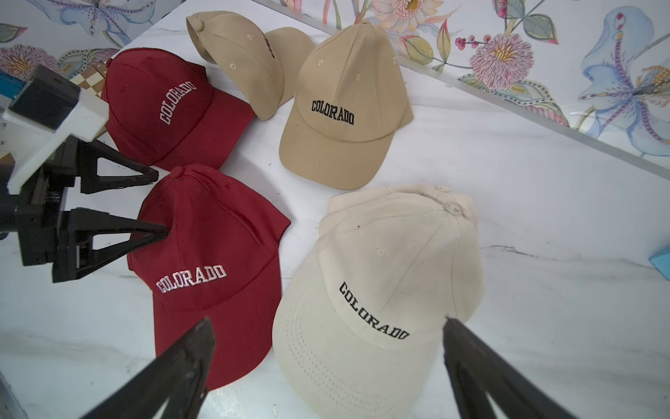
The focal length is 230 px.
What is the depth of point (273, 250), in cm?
30.9
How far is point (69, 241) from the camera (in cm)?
18.3
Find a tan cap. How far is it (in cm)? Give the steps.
Position in the image: (350, 111)
Edges: (295, 90), (410, 121)
Apparent size = √((410 - 295)² + (121 - 90)²) = 119 px
Actual size ≈ 19.1 cm
Distance from the camera = focal length × actual size / apparent size = 230 × 19.1 / 119 = 36.9 cm
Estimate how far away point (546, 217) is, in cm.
32.4
